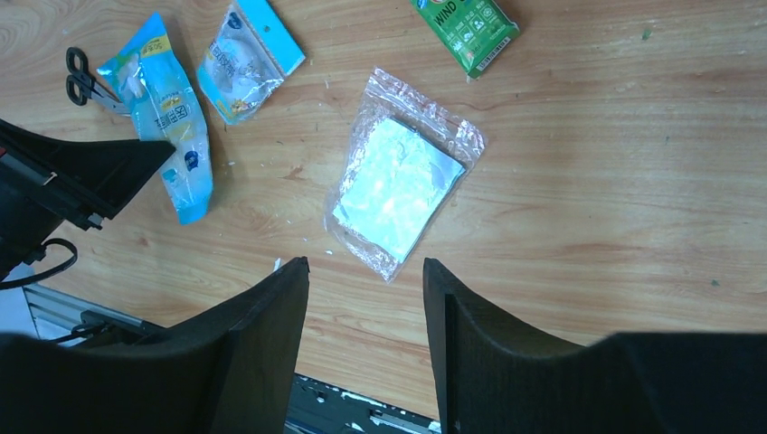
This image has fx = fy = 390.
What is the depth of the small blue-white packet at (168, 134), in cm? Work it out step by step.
Real span ≈ 17.0 cm
Edges: (128, 42), (204, 214)
Span in the image = √((204 - 128)² + (214 - 42)²) = 188 px
Depth = focal length × real span / span in the image = 390 × 17.0 / 188 = 35.3 cm
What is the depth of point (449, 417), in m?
0.091
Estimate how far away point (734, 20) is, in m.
0.177
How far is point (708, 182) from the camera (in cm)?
19.6
